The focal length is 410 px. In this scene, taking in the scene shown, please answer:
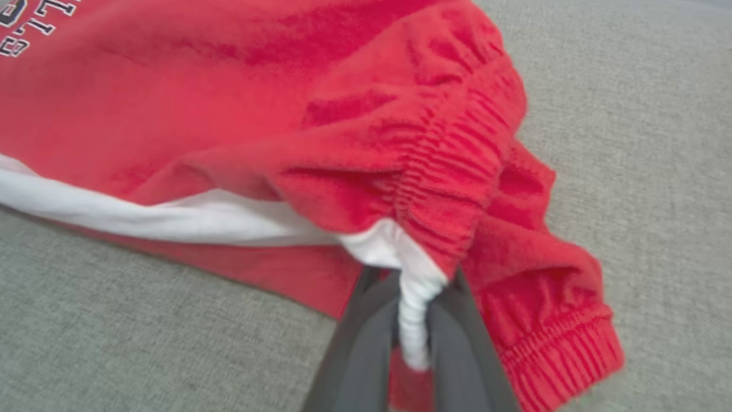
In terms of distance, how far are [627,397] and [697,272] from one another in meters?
0.053

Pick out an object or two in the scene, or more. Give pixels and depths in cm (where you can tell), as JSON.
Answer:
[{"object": "garment", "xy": [263, 80], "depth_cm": 14.1}, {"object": "gathered waistband", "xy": [453, 162]}]

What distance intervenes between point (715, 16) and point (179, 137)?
12.96 inches

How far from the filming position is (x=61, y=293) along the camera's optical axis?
142 mm

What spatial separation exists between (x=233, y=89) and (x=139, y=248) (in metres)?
0.063

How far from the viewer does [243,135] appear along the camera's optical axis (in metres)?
0.136

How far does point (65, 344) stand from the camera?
5.24 inches

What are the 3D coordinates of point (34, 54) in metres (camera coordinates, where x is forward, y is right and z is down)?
(0.177, -0.135, -0.062)

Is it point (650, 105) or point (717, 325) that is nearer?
point (717, 325)

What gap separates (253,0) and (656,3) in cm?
26.8

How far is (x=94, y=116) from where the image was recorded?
16.1cm

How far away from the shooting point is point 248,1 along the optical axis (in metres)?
0.140

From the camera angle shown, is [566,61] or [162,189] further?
[566,61]

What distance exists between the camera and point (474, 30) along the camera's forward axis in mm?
102

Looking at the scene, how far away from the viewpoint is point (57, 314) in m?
0.139

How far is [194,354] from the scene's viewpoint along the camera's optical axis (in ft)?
0.413

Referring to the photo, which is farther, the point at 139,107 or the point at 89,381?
the point at 139,107

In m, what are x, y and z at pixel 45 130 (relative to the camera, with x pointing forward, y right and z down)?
(0.167, -0.123, -0.029)
